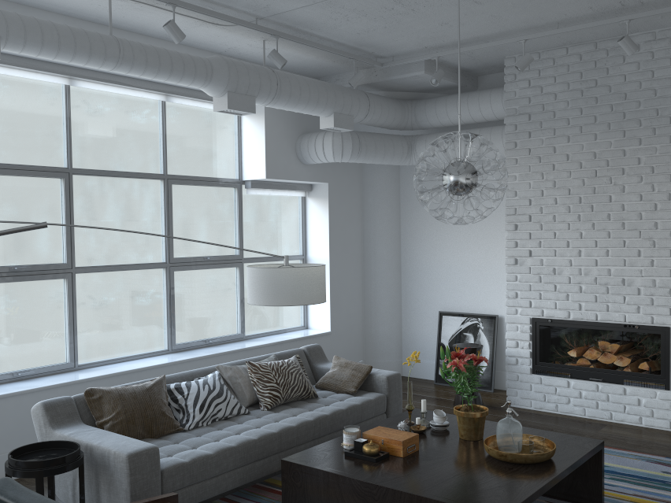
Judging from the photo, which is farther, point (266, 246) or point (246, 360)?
point (266, 246)

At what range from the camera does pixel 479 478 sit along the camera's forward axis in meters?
3.48

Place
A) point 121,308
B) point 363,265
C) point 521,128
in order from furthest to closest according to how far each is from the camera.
point 121,308 → point 363,265 → point 521,128

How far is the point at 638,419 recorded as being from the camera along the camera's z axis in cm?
575

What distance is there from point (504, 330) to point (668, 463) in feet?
8.08

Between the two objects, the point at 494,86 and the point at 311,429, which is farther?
the point at 494,86

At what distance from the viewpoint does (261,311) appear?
28.9 m

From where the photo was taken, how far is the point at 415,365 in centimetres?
778

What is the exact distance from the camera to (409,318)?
782cm

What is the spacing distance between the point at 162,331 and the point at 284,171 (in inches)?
730

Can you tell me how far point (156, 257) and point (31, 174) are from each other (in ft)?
65.7

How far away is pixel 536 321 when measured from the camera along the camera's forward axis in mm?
6276

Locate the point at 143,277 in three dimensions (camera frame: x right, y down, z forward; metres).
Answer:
(-6.61, 0.90, 24.08)

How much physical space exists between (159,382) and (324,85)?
3019mm

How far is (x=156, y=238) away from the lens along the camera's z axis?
24.5 metres

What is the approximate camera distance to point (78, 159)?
862 inches

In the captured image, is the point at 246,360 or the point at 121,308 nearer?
the point at 246,360

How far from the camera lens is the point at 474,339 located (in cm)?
723

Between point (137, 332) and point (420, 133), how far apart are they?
721 inches

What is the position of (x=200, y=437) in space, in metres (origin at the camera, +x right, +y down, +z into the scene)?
(-0.83, 1.14, 4.27)

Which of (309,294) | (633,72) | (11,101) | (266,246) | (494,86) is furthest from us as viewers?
(266,246)

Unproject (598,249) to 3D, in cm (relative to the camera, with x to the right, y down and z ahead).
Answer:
(223, -2, 592)

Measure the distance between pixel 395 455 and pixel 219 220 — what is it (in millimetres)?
24200
